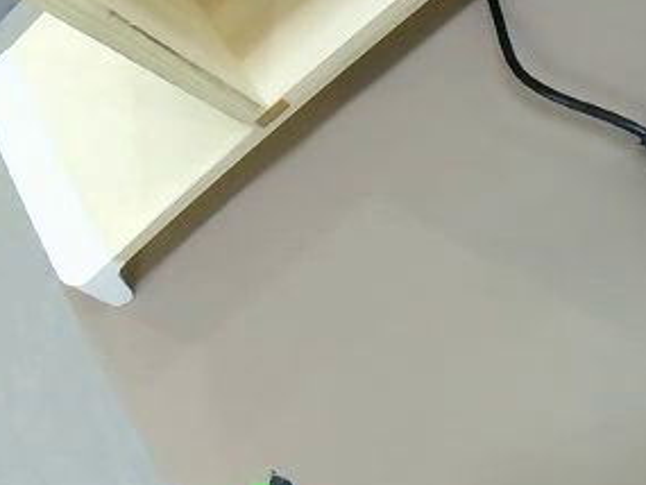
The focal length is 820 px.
Need depth of the point at column 87, row 354 from the camera. I need it in centimetres. Answer in a sentence.
From the lens, the point at column 87, row 354 is about 154.2 centimetres away.
How much is the distance from the point at column 87, row 354 to the point at column 429, row 413 (centimetres)? Answer in a sentence.
The distance of the point at column 87, row 354 from the point at column 429, row 413 is about 119.6 centimetres.
Work out how far the point at column 429, row 413 is from the camera's viewpoint. I need it in centimetres. Answer in a sentence.
As far as I can tell, the point at column 429, row 413 is 47.2 centimetres from the camera.
quick q: the point at column 511, row 196 under 100 centimetres from the cam? Reply YES or NO.
YES
closer to camera: the point at column 422, row 150 or the point at column 46, row 381? Answer in a sentence.
Comparing the point at column 422, row 150 with the point at column 46, row 381, the nearer to the camera is the point at column 422, row 150.
What's the range from the camera to the point at column 270, row 141 (centimetres)? Answer in a sentence.
Measured from the camera, the point at column 270, row 141 is 53.4 centimetres away.
Estimate how far from the lens the point at column 214, row 64 is. I need it in centimetres. Answer in a sentence.
The point at column 214, row 64 lies at roughly 41.8 centimetres from the camera.
